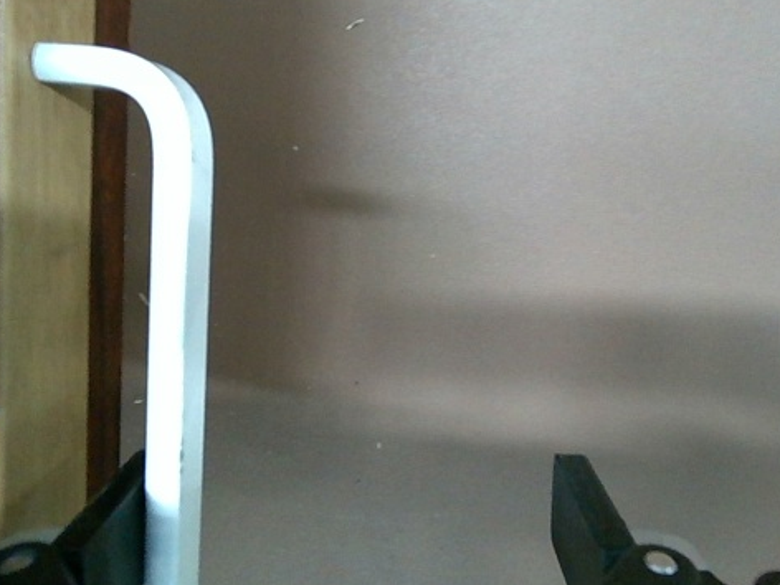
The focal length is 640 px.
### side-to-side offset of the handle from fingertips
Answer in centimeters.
3.0 left

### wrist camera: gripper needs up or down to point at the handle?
up

